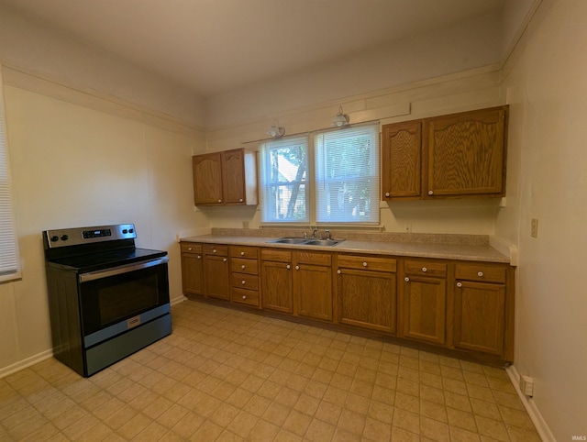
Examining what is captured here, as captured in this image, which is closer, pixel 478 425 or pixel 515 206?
pixel 478 425

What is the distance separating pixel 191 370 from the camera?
2.13 m

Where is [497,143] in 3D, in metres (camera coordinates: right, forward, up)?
(1.73, 2.12, 0.66)

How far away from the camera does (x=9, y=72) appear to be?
2.11 m

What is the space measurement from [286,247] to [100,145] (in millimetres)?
2325

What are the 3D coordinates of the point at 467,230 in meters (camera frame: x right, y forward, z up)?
(1.77, 2.55, -0.10)

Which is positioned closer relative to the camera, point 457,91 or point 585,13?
point 585,13

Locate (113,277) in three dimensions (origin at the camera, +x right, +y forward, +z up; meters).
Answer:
(-1.61, 2.24, -0.51)

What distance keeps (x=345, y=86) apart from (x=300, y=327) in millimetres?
2903

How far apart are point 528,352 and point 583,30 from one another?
1.85m

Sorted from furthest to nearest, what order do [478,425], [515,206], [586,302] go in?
1. [515,206]
2. [478,425]
3. [586,302]

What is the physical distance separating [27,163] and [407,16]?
3.70m

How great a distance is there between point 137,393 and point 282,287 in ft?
5.15

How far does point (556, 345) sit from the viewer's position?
134 cm

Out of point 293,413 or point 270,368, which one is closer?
point 293,413

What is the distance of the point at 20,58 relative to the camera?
85.5 inches

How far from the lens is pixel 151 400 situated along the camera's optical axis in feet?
5.92

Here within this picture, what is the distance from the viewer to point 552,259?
1.39 metres

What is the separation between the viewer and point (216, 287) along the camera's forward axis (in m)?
3.37

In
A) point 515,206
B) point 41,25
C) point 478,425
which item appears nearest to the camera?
point 478,425

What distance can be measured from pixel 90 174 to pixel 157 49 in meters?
1.55

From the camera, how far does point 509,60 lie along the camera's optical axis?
6.96 ft

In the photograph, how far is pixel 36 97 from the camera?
2.26 metres
